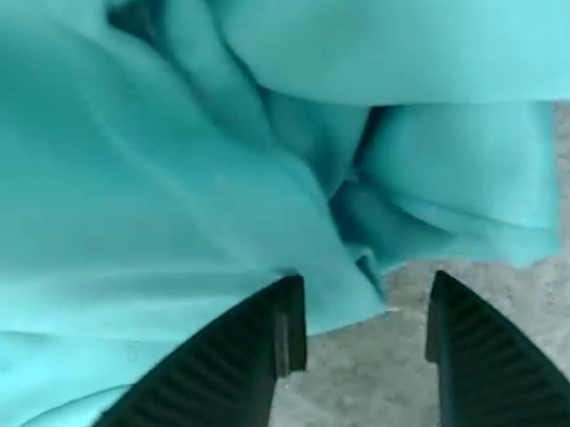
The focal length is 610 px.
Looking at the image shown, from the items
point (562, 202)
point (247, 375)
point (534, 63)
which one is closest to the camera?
point (534, 63)

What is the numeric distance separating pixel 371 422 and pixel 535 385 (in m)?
0.096

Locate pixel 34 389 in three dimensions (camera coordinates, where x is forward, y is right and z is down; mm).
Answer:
(164, -63, 45)

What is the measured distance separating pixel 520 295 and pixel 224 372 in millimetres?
90

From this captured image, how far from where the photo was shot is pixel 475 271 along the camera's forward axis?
0.510 ft

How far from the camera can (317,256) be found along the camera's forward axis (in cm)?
12.9

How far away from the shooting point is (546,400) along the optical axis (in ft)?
0.294

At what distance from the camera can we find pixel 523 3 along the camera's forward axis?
8.0 cm

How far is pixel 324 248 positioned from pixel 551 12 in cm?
6.6

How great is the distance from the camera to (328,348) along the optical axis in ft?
0.556

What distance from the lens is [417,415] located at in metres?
0.179

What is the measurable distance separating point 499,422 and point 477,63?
53mm

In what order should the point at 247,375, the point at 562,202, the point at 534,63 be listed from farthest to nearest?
the point at 562,202 > the point at 247,375 > the point at 534,63

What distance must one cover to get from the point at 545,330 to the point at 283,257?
82 millimetres

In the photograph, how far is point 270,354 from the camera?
0.117 meters

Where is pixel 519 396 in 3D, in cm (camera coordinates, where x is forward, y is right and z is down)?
(9.1, 3.6, 2.8)

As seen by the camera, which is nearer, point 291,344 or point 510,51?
point 510,51

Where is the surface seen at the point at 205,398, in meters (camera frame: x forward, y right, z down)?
(0.099, -0.012, 0.029)

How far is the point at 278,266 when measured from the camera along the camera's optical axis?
0.432 feet

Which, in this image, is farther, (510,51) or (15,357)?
(15,357)

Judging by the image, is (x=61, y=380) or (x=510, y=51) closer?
(x=510, y=51)

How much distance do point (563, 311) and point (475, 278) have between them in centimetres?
2.8

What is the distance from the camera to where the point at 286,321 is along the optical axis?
12.2 centimetres
